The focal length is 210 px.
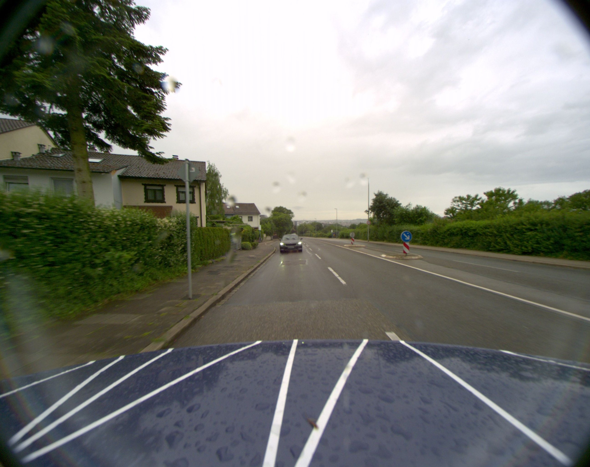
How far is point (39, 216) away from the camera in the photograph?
3.40 meters

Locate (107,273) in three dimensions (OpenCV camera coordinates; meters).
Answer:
(-4.13, 0.82, 4.53)

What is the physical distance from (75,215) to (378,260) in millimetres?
11584

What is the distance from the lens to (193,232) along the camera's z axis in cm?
832

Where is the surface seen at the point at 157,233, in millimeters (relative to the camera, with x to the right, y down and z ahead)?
(-4129, -59, 6156)

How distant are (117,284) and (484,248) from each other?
1985 centimetres

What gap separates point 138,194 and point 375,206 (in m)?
29.1

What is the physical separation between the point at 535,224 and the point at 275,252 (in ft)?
54.9

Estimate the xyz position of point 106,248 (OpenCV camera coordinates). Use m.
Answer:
(-4.18, 0.27, 4.57)

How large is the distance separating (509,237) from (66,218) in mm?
19737

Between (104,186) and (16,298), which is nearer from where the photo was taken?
(16,298)

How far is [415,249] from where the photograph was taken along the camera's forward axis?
19295 millimetres

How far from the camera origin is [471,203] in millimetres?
22959

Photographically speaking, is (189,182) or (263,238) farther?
(263,238)

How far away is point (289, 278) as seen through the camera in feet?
25.2

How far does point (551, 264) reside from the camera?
31.9ft

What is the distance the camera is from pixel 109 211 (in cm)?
530

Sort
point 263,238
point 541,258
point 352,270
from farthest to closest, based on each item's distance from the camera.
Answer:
point 263,238 > point 541,258 > point 352,270

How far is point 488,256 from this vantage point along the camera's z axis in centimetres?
1299

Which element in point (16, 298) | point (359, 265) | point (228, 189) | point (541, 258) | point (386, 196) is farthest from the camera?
point (228, 189)

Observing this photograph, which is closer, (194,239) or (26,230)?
(26,230)

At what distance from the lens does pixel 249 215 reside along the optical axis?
50.1 meters

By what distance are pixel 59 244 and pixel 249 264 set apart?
754 cm
